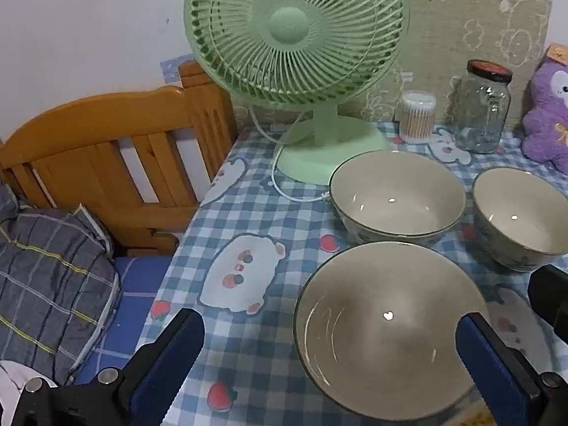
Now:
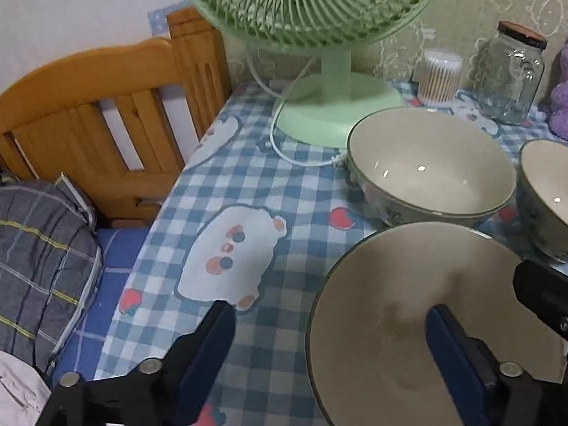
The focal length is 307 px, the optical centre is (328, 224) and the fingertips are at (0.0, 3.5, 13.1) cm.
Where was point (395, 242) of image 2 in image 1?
[354, 259]
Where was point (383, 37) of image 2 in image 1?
[360, 91]
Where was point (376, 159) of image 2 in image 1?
[353, 196]
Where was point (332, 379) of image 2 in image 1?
[317, 361]
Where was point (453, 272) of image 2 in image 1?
[405, 280]
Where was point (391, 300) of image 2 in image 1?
[356, 302]
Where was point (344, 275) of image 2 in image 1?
[317, 286]
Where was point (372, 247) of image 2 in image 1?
[336, 263]
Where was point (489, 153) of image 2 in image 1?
[445, 184]
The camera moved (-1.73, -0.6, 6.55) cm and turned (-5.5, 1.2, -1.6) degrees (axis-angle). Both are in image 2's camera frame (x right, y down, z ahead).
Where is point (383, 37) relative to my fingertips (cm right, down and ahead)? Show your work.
Match in image 1: (360, 91)
Lens distortion: too large to triangulate
Estimated depth ~ 22.3 cm
Right of the camera ~ 4.7 cm
Down from the camera ~ -15.9 cm
Offset = (right, down, depth) - fingertips = (4.7, -15.9, 22.3) - (0.0, 3.5, 13.1) = (4.7, -19.4, 9.2) cm
Would closing now pinch that exact spot? no
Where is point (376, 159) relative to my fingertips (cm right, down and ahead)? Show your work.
Match in image 1: (353, 196)
Lens distortion: small
With the camera's turn undone = (353, 196) rotated by (5.5, -1.2, 1.6) degrees = (348, 167)
Shift in x = 348 - 376 = -28 px
Pixels from centre = 348 - 328 = 20 px
Depth = (focal length * move right - pixels from centre * move ahead) / shift = (307 * (-1.73) - 20 * 6.55) / (-28) = (-531.11 - 131) / (-28) = -662.11 / (-28) = 23.6 cm
Right of the camera ~ 3.8 cm
Down from the camera ~ -5.1 cm
Offset = (right, down, depth) - fingertips = (3.8, -5.1, 23.6) - (0.0, 3.5, 13.1) = (3.8, -8.6, 10.5) cm
Would closing now pinch that exact spot? no
